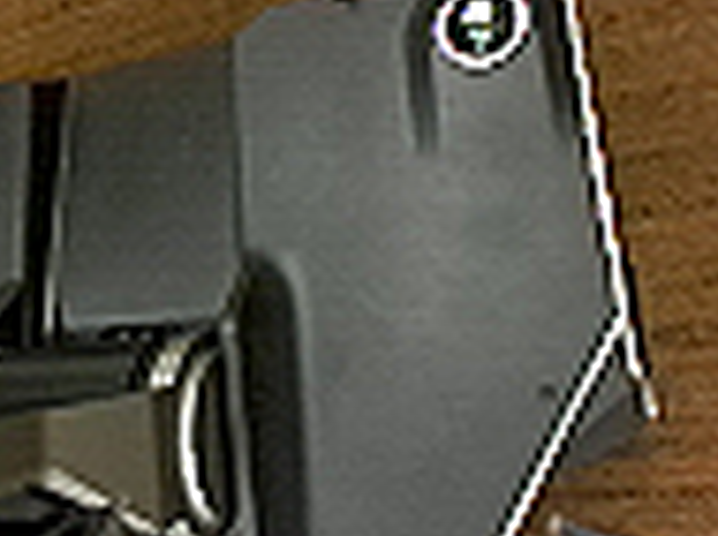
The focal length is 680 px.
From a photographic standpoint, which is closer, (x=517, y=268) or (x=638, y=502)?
(x=517, y=268)

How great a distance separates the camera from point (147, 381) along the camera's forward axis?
0.378 m

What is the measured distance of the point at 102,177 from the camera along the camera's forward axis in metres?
0.558

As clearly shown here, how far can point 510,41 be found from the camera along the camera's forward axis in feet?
1.465

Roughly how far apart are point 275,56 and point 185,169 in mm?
120

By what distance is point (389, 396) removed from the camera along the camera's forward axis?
444 mm

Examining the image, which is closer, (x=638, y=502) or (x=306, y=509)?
(x=306, y=509)

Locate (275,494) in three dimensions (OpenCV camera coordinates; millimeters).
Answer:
(-54, 145, 439)

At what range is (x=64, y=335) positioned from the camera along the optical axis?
1.741 feet

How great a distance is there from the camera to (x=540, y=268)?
43.3 cm

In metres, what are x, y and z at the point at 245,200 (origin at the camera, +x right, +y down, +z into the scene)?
(-0.080, -0.048, 0.476)

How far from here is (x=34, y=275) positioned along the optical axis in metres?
0.529

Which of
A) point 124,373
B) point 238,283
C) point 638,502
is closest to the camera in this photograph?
point 124,373

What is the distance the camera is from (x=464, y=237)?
1.451ft

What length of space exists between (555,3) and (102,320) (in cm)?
39.7

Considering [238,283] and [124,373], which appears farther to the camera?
[238,283]

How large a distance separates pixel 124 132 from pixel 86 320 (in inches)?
6.53

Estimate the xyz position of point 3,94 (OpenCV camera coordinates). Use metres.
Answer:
(-0.309, -0.152, 0.554)

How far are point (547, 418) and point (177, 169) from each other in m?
0.327

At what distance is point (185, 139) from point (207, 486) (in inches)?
11.20

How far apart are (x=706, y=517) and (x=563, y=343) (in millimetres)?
207

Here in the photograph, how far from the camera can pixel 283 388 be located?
1.466ft

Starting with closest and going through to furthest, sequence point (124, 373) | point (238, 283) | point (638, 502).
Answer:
point (124, 373) < point (238, 283) < point (638, 502)
